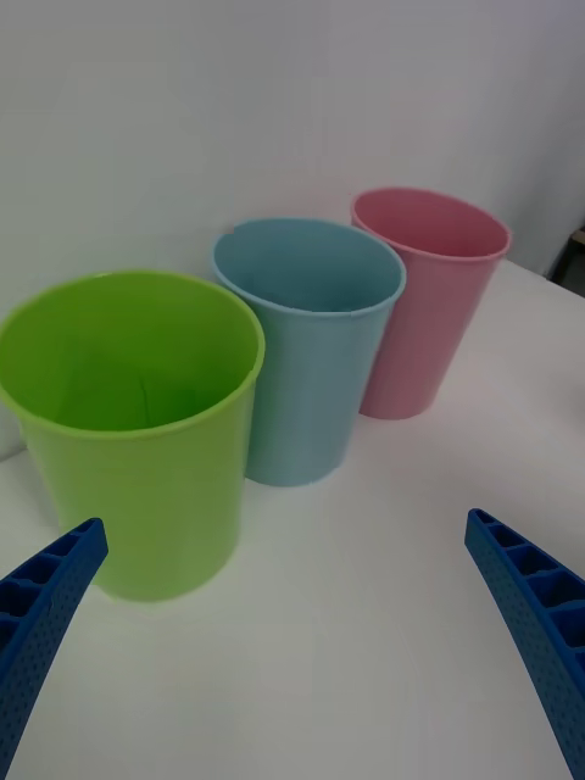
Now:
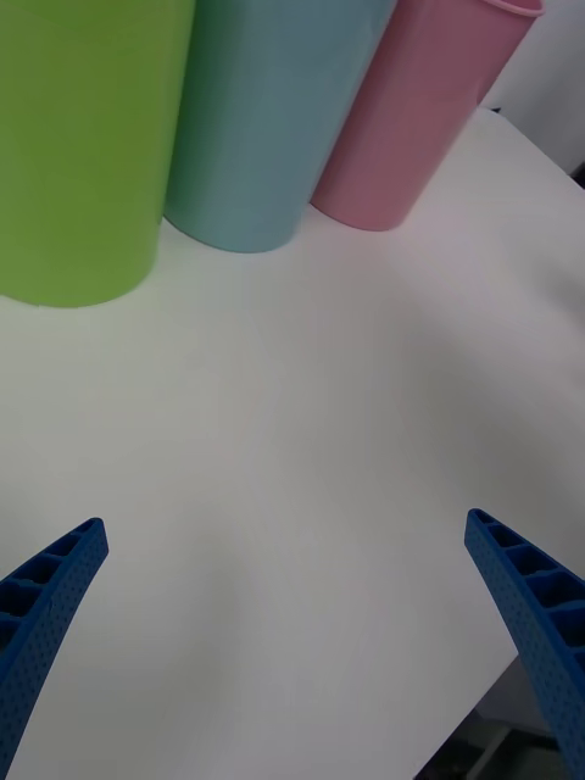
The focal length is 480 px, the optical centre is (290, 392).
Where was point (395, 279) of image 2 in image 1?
[449, 461]
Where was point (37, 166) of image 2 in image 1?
[168, 529]
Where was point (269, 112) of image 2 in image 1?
[321, 398]
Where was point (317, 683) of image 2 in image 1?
out of view
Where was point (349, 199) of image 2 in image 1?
[388, 402]
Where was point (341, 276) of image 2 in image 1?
[402, 475]
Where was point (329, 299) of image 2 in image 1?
[399, 504]
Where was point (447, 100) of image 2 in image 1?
[453, 319]
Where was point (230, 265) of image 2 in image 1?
[307, 499]
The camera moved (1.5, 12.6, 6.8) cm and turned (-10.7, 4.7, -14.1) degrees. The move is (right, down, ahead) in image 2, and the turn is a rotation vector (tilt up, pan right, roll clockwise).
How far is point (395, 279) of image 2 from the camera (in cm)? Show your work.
Match in image 1: (449, 461)
Lens distortion: small
With the camera's turn undone = (449, 461) rotated by (10.7, -4.7, 14.1) degrees = (395, 402)
Disparity in y = 402 − 279 = 123 px
Pixels from centre = 402 − 392 = 10 px
Depth = (focal length × move down − pixels from centre × move ahead) ÷ disparity = (480 × 12.6 − 10 × 6.8) ÷ 123 = (6048 − 68) ÷ 123 = 5980 ÷ 123 = 48.6 cm
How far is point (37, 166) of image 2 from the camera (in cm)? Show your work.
Match in image 1: (168, 529)
Lens distortion: small
With the camera's turn undone = (168, 529) rotated by (10.7, -4.7, 14.1) degrees = (111, 401)
Disparity in y = 401 − 166 = 235 px
Pixels from centre = 401 − 392 = 9 px
Depth = (focal length × move down − pixels from centre × move ahead) ÷ disparity = (480 × 12.6 − 9 × 6.8) ÷ 235 = (6048 − 61.2) ÷ 235 = 5986.8 ÷ 235 = 25.5 cm
